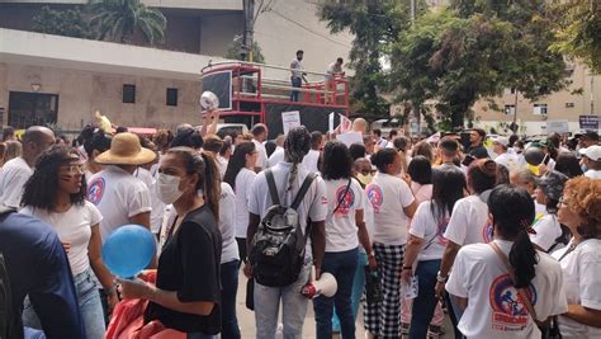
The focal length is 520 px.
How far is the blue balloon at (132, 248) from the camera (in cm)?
215.6
